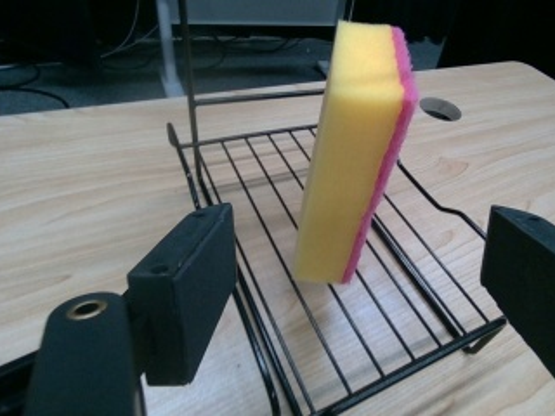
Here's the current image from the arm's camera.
<question>Hey, how wide's the sponge at (370, 99)?
Options: 3 centimetres | 25 centimetres | 12 centimetres | 6 centimetres</question>
<answer>3 centimetres</answer>
<question>Give me the range from the camera to the sponge at (370, 99).
Options: 8 centimetres | 13 centimetres</question>
<answer>13 centimetres</answer>
